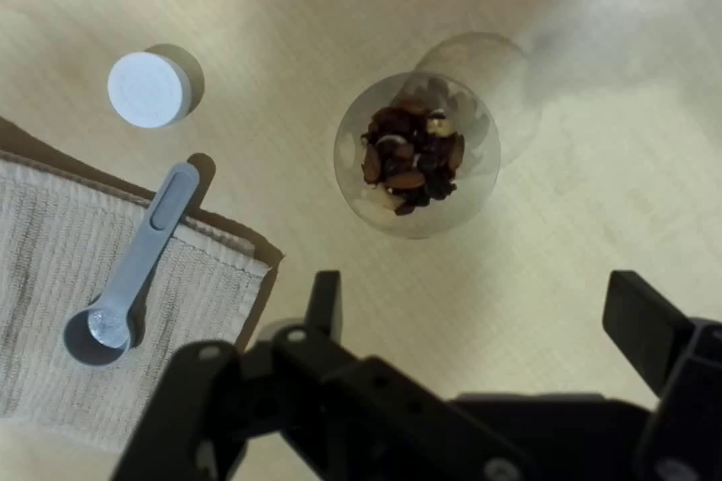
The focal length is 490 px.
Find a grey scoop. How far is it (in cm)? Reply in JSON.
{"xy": [145, 250], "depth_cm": 31.3}
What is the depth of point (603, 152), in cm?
33.6
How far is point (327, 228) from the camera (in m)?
0.339
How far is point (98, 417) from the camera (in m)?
0.353
